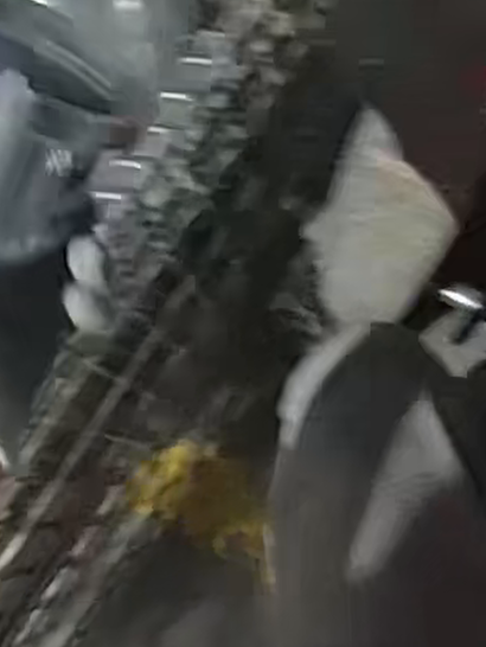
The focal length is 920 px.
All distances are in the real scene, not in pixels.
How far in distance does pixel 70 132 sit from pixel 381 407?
28.5cm

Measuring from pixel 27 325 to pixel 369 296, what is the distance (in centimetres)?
43.8

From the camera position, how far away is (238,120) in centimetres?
67.6

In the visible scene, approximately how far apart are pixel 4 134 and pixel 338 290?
468 millimetres

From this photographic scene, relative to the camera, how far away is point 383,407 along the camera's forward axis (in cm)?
55.6

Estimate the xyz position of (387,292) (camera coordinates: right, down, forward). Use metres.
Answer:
(0.119, -0.025, 0.751)

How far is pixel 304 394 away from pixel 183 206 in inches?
6.74

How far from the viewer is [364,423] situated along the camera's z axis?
556mm

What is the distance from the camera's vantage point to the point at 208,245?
2.545 ft

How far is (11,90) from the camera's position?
0.331 m

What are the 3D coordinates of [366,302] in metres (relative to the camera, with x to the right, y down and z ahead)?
(0.105, -0.017, 0.773)

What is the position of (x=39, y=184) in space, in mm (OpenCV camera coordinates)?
(-75, -51, 350)

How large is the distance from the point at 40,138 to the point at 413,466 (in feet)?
0.995

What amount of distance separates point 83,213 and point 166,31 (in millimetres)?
313

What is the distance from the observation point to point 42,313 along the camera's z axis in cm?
37.9

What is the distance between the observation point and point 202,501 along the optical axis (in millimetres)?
1044

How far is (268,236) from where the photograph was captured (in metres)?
0.892

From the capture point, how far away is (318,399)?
589mm
